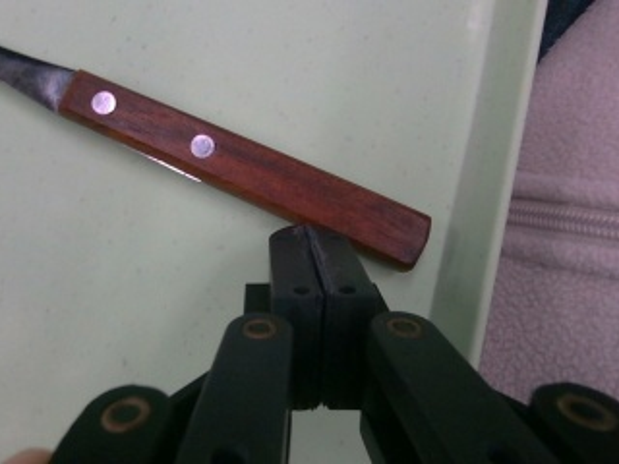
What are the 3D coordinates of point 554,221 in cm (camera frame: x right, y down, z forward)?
(8.0, -0.3, 14.5)

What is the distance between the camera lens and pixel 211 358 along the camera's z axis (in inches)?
4.55

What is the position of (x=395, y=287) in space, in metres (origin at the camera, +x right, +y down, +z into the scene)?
(0.025, 0.016, 0.126)

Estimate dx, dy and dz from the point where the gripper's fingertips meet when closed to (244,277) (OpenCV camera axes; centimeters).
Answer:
(-1.8, 0.6, 0.7)

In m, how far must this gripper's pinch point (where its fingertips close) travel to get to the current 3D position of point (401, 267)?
0.029

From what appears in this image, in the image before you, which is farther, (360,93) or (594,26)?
(594,26)

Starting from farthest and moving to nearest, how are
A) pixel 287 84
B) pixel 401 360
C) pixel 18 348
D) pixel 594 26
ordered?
1. pixel 594 26
2. pixel 287 84
3. pixel 18 348
4. pixel 401 360

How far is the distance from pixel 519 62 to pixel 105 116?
12.3 centimetres

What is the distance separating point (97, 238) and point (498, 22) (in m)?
0.143

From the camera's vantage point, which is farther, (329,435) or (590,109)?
(590,109)

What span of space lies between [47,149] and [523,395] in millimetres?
166

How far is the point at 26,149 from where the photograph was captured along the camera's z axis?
0.115m

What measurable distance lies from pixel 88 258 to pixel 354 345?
0.081m

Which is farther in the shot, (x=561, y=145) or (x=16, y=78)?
(x=561, y=145)

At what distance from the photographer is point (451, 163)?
136 millimetres

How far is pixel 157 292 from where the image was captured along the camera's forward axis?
0.379 ft

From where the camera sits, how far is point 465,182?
13.3 centimetres

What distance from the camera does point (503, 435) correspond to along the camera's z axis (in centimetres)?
5.0

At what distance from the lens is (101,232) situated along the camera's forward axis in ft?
0.379

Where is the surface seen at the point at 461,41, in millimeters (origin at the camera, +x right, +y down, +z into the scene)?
(50, -63, 144)

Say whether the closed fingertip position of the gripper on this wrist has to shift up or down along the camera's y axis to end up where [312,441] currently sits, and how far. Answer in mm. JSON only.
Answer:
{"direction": "down", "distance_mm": 50}

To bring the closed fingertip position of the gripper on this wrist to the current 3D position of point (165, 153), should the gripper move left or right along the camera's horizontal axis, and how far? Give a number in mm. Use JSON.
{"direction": "left", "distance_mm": 40}

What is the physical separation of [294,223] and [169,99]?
0.056 m

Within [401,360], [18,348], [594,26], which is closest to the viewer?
[401,360]

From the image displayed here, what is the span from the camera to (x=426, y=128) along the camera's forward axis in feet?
0.448

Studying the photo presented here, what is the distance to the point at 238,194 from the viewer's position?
0.120 meters

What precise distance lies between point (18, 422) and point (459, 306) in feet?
0.408
